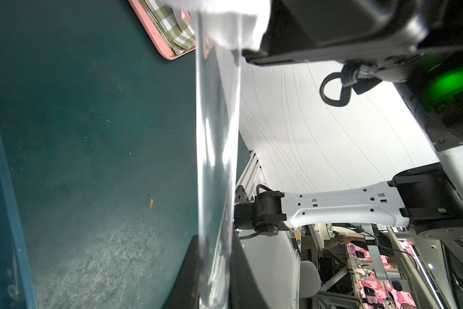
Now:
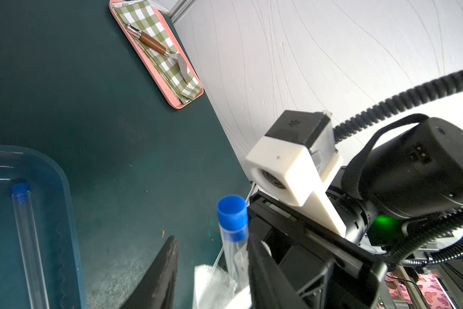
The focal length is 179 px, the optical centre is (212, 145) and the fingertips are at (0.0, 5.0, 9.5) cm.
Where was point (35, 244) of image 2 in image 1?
out of view
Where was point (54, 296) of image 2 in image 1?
out of view
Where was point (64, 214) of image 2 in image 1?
out of view
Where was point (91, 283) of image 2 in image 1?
[57, 261]
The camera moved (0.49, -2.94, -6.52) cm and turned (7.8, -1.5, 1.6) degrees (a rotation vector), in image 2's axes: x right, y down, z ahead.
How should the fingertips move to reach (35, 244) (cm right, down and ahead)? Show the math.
Same point in image 1: out of view, so can't triangulate
Depth by eye ≈ 21.6 cm
Right of the camera ≈ -21.5 cm
Down from the camera ≈ 11.2 cm
From the fingertips = (right, down, depth) - fingertips = (-21.5, 11.2, 21.6) - (0.0, 5.0, 9.5) = (-21.5, 6.2, 12.1) cm
Would closing now pinch that exact spot? no
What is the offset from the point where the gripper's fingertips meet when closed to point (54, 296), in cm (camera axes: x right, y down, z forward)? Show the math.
Same point in image 1: out of view, so can't triangulate
Depth by eye ≈ 20.9 cm
Right of the camera ≈ -18.6 cm
Down from the camera ≈ 16.5 cm
From the fingertips = (right, down, depth) - fingertips = (-18.6, 16.5, 20.9) - (0.0, 5.0, 9.5) = (-18.6, 11.5, 11.4) cm
Would closing now pinch that exact spot? no
